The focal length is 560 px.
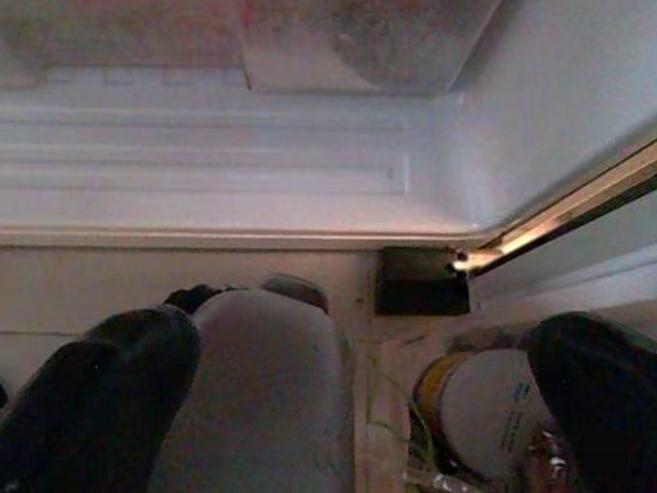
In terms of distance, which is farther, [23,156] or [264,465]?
[23,156]

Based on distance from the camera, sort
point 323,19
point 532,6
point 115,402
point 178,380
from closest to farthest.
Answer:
point 115,402, point 178,380, point 532,6, point 323,19

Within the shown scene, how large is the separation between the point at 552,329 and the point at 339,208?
35.3cm

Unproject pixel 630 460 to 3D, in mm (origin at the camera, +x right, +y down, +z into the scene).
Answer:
(42, 30, 75)

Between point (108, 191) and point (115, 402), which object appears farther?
point (108, 191)

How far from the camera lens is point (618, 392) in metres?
0.078

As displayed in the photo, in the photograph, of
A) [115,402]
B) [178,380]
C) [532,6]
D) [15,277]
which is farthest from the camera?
[15,277]

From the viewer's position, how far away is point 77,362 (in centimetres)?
7.1

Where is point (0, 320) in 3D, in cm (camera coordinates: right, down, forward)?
(-31.9, 7.2, 52.8)

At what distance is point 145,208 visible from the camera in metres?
0.438

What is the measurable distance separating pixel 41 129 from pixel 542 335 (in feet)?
1.371

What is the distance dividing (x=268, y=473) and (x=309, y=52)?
1.155 feet

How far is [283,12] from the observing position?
377mm

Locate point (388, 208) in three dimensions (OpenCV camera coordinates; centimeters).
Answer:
(4.8, -3.0, 44.1)

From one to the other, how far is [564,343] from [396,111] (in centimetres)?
36.0

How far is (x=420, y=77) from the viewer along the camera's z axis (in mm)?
419

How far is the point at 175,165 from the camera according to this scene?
415 mm

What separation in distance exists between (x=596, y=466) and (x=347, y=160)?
0.360m

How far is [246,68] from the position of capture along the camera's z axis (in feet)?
1.391

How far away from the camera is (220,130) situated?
41.7 centimetres

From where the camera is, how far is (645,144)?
21.3 centimetres

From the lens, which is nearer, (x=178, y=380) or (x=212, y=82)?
(x=178, y=380)

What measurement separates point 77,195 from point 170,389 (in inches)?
15.40
